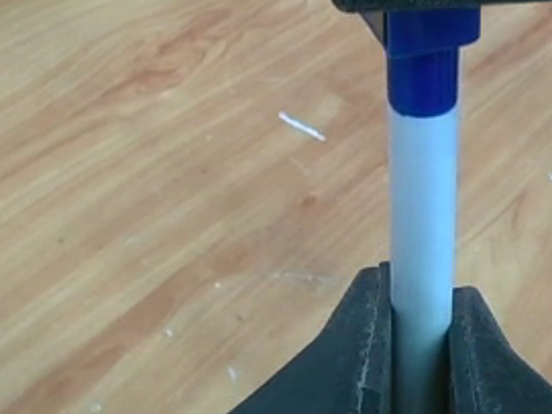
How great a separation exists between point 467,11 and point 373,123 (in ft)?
1.097

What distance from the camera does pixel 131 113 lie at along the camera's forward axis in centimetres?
39.1

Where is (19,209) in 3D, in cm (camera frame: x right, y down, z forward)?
(-10.2, 0.1, 34.8)

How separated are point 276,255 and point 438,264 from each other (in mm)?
249

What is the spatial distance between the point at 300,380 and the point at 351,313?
0.028 meters

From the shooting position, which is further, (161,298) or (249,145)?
(249,145)

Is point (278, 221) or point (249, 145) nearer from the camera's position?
point (278, 221)

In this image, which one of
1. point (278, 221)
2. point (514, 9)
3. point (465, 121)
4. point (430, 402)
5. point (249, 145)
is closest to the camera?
point (430, 402)

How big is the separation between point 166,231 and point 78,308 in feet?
0.163

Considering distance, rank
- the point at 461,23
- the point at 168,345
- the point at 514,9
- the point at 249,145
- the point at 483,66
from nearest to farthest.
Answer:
the point at 461,23 < the point at 168,345 < the point at 249,145 < the point at 483,66 < the point at 514,9

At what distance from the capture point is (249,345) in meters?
0.328

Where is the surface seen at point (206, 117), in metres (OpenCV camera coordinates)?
(-0.032, -0.044, 0.399)

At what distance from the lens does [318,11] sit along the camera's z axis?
467mm

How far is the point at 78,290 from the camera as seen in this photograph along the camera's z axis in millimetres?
330

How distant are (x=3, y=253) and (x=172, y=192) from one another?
72 millimetres

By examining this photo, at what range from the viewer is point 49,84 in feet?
1.287

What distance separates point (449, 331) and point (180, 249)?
24.1 centimetres

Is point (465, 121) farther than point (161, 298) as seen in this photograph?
Yes

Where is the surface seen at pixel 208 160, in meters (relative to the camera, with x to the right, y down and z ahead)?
(-0.030, -0.022, 0.383)

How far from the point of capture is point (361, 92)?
0.432m

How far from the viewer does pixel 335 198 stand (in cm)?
38.3

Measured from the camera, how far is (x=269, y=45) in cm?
43.9

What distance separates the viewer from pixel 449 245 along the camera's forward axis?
10.8cm
